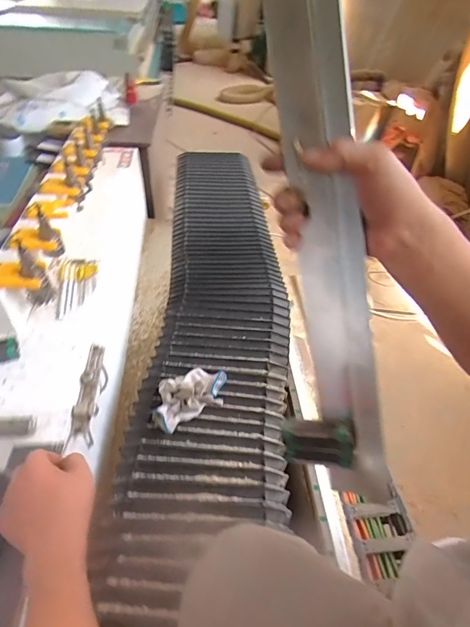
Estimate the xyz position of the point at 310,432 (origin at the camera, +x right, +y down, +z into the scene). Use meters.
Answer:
(0.081, 0.128, 0.397)

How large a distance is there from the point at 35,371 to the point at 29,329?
0.359ft

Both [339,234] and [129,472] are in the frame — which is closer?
[339,234]

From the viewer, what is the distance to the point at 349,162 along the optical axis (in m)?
0.300

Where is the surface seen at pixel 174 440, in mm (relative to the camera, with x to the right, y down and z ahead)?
(-133, 277, 807)

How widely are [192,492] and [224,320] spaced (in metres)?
0.455

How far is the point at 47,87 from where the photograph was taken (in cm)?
162.9

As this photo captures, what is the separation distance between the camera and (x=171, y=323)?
1.054m

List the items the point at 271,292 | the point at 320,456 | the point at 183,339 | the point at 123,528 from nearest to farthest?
the point at 320,456 < the point at 123,528 < the point at 183,339 < the point at 271,292

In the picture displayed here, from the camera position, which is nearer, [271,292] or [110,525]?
[110,525]

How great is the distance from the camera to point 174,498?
72.6cm

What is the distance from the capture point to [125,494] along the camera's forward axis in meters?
0.723

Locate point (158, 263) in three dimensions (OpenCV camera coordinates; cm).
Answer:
(-31.1, -20.3, 150.8)

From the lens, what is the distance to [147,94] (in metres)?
1.968

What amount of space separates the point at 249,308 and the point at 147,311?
1.361 feet

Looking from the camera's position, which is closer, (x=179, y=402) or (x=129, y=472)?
(x=129, y=472)

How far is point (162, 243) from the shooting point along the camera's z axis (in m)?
1.608

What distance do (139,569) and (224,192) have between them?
1.329 m

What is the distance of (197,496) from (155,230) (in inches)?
46.80

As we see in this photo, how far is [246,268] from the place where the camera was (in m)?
1.190

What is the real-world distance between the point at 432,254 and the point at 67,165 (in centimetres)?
95.6

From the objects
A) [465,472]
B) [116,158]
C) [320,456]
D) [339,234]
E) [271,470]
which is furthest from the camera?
[116,158]

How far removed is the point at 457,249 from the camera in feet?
1.110
